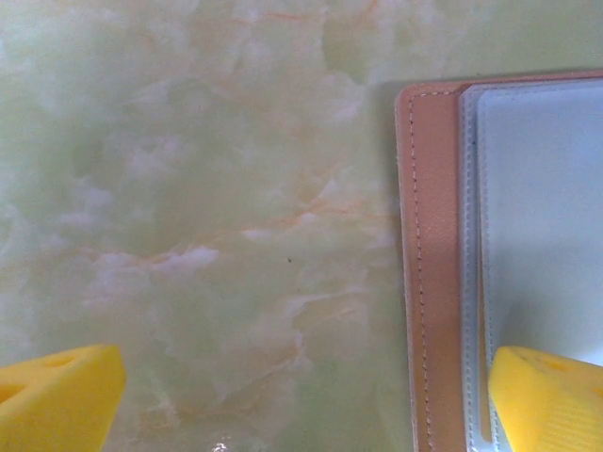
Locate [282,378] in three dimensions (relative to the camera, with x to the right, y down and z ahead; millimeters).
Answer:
(-5, 42, 102)

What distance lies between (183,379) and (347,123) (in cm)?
8.6

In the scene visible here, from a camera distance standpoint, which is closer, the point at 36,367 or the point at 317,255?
the point at 36,367

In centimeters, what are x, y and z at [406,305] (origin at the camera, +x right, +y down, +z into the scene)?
(2.9, 2.2, 10.2)

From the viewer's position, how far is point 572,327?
9.2 cm

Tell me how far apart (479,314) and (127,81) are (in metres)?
0.12

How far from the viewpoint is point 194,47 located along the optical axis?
0.11 metres

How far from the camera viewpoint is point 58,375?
0.239 feet

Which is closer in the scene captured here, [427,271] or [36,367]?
[36,367]

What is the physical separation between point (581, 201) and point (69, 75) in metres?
0.14

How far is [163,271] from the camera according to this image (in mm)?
105

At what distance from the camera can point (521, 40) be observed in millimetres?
104

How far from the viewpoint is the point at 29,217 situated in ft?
0.35

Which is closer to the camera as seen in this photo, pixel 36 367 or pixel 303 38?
pixel 36 367

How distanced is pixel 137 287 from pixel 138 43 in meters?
0.07

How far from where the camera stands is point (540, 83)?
92 millimetres

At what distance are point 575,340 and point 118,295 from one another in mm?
122

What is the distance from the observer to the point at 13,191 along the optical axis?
107 millimetres

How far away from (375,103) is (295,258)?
0.05 meters

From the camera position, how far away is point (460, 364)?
101 mm

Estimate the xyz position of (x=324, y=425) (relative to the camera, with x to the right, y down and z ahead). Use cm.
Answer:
(0.6, 5.5, 10.2)
